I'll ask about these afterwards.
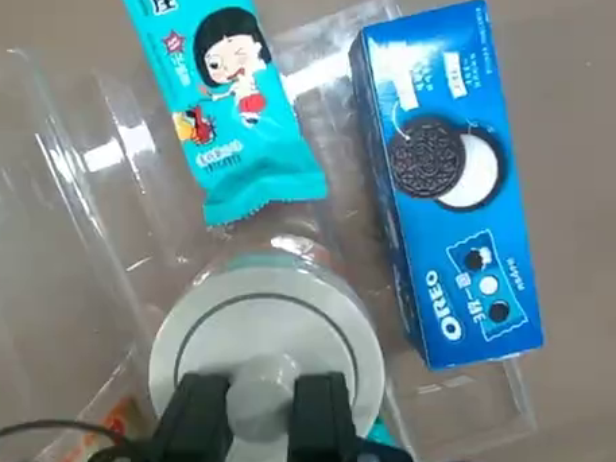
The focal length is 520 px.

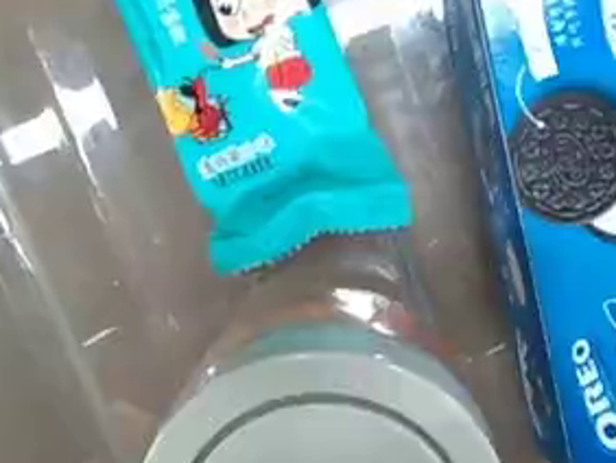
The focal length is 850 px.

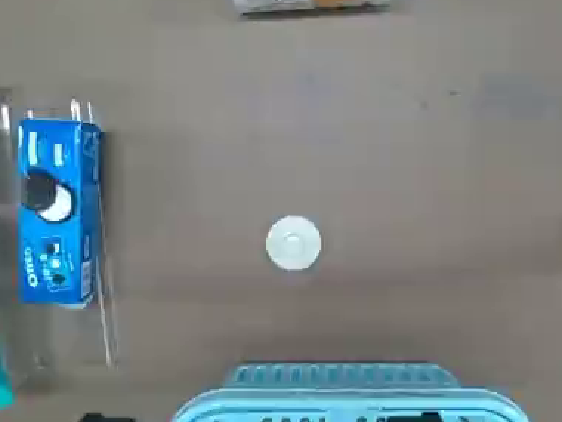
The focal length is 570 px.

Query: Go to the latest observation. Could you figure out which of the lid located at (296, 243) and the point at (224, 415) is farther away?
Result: Farther: the lid located at (296, 243)
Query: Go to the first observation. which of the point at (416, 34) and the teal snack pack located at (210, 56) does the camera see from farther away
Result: I think the point at (416, 34).
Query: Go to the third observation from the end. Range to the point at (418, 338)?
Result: 27.9 centimetres or so.
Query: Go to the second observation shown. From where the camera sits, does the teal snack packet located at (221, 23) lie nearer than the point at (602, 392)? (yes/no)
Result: Yes
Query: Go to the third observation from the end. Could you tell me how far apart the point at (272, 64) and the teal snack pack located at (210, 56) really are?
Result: ~2.4 centimetres
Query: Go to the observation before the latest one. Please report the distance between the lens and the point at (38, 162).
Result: Its depth is about 33.5 centimetres.
